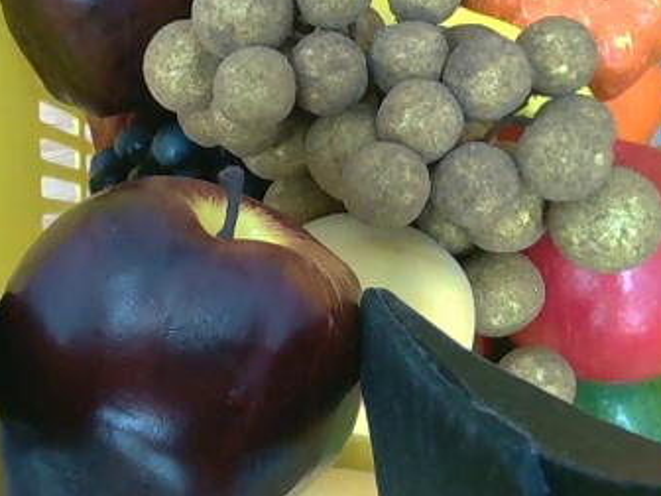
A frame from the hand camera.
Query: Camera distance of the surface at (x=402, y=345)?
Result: It's 12.1 cm away.
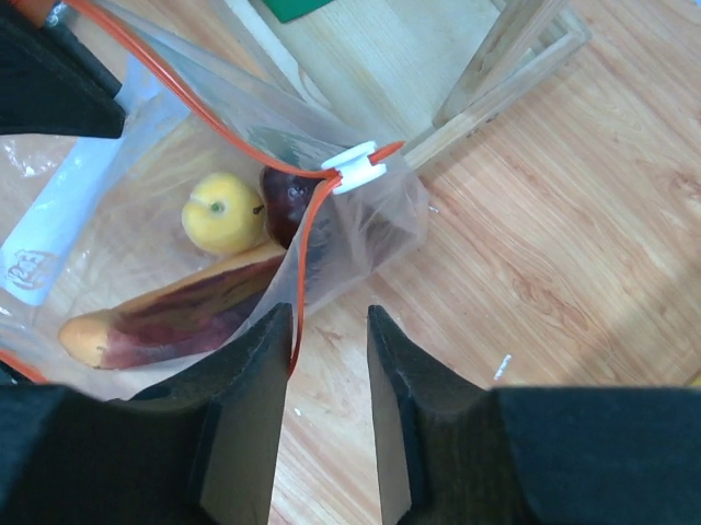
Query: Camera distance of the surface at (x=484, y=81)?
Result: It's 30.1 cm away.
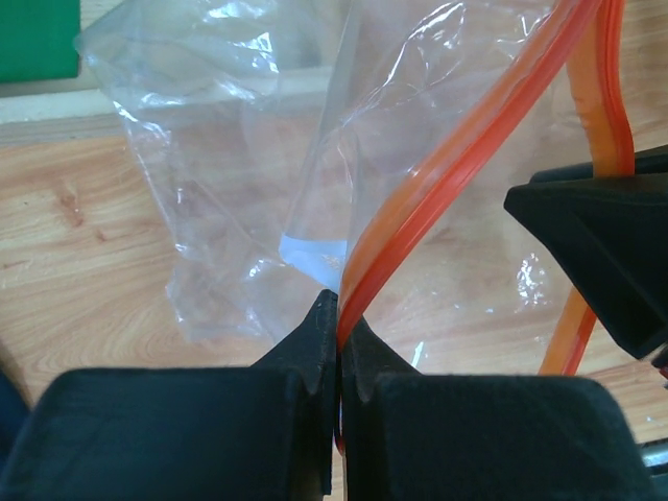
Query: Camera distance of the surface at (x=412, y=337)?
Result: It's 32.3 cm away.
